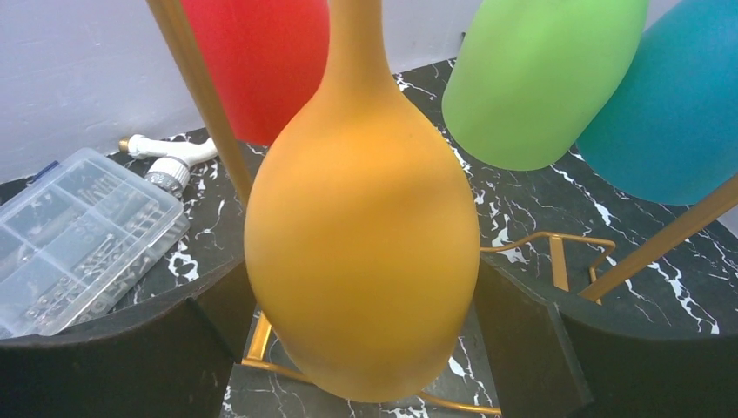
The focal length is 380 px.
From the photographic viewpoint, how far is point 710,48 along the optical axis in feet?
0.505

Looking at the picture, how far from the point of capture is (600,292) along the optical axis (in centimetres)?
25.3

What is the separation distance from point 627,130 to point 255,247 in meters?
0.189

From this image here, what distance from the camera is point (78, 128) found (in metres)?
0.397

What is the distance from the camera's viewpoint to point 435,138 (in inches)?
3.85

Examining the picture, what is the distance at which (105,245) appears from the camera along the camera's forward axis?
0.333 m

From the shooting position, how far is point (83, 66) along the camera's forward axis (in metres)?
0.357

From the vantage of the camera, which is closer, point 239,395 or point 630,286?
point 239,395

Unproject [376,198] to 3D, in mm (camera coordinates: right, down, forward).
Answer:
(2, -3, 86)

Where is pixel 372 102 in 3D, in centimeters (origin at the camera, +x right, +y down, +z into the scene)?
(0.1, -2.5, 8.4)

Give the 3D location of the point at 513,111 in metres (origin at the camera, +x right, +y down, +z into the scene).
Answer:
(0.069, -0.048, 0.180)

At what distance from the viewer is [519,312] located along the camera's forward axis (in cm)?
9.3

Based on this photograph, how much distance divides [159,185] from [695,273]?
0.544 metres

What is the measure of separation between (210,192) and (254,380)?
0.203 metres

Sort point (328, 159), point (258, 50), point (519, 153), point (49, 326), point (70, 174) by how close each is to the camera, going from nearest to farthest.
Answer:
point (328, 159) → point (258, 50) → point (519, 153) → point (49, 326) → point (70, 174)

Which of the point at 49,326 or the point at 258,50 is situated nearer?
the point at 258,50

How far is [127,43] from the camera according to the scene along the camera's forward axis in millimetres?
359

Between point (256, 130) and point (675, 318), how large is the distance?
0.403 metres

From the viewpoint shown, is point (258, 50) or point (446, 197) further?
point (258, 50)

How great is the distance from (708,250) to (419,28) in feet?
1.373

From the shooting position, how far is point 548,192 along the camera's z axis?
424mm

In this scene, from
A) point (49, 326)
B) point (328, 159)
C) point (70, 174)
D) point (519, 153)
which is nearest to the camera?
point (328, 159)

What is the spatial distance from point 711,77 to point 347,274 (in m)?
0.176
